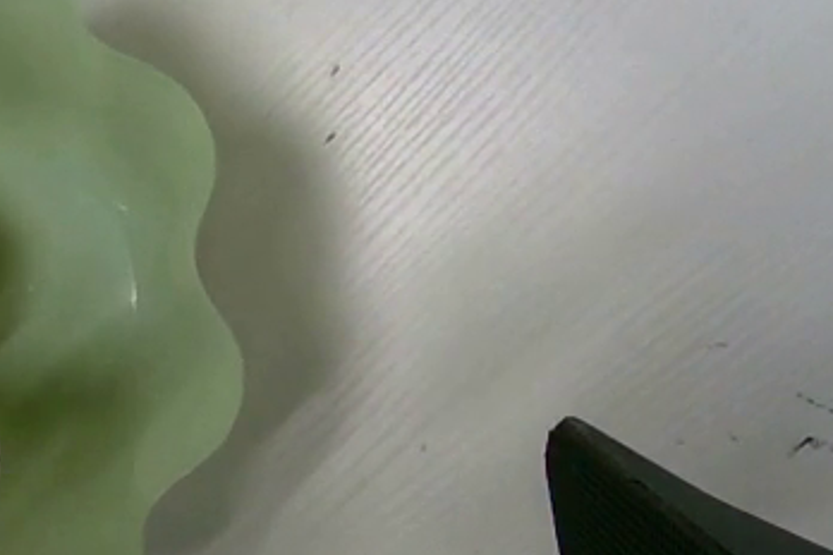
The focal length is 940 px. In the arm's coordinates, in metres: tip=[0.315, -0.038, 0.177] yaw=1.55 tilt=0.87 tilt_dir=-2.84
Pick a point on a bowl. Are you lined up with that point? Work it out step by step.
Bowl: pixel (80, 429)
Spot straight below the gripper: (470, 348)
Offset right in the image ≈ -0.143 m
Offset up in the image ≈ -0.036 m
Image right, in the arm's axes = (cos(yaw), sin(yaw)) = (cos(1.55), sin(1.55)) = (0.021, 1.000)
Image up, in the arm's axes = (-sin(yaw), cos(yaw)) = (-1.000, 0.021)
Move = offset right × image right + offset up × image up = -0.143 × (0.021, 1.000) + (-0.036) × (-1.000, 0.021) = (0.033, -0.144) m
New position = tip + move = (0.315, -0.038) + (0.033, -0.144) = (0.348, -0.182) m
Length of the move = √(0.033² + (-0.144)²) = 0.148 m
Lined up (within 0.02 m)? 0.148 ≥ 0.02, so no
